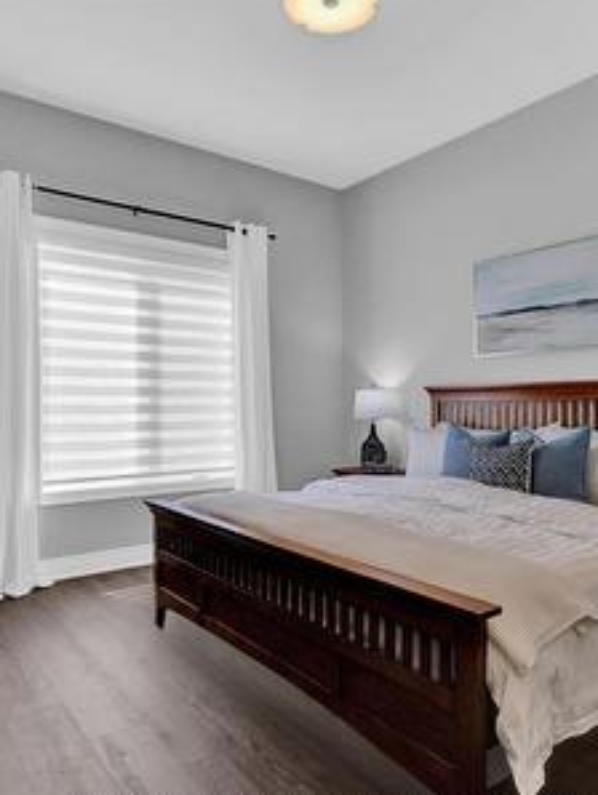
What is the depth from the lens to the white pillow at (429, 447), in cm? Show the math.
Edges: (426, 426), (426, 476)
Physical size across the line of sight ~ 30.9 cm
Size in the image = 476 - 426 = 50 px
Focal length ~ 610 px
Depth = focal length * physical size / size in the image = 610 * 30.9 / 50 = 377.0 cm
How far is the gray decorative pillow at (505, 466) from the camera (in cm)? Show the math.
Edges: (469, 467), (533, 467)
Physical size across the line of sight ~ 31.7 cm
Size in the image = 533 - 469 = 64 px
Depth = focal length * physical size / size in the image = 610 * 31.7 / 64 = 302.1 cm
